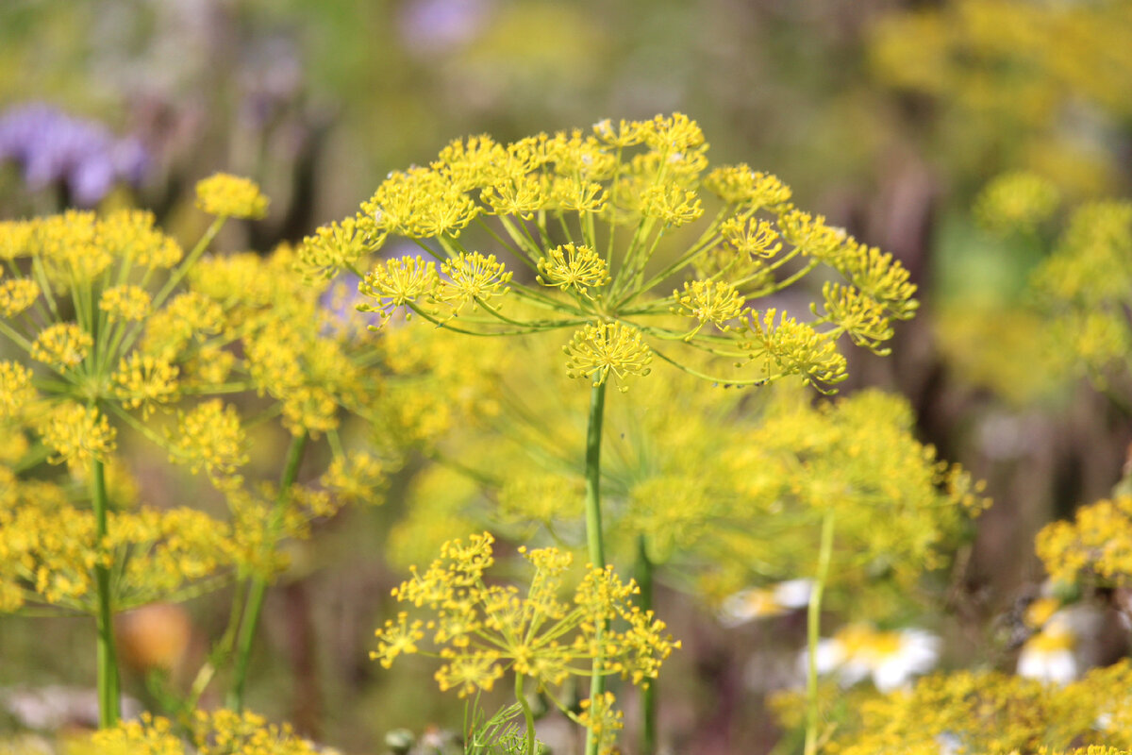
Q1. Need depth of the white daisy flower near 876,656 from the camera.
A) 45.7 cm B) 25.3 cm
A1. A

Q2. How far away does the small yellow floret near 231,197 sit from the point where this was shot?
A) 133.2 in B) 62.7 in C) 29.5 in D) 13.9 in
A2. D

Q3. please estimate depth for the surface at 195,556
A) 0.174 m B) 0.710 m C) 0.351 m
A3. C

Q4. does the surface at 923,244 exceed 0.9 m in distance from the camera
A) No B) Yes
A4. A

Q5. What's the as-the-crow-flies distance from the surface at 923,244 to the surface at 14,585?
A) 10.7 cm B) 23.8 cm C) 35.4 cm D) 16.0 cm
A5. C

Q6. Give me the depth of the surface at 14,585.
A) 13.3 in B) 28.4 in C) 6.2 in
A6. A

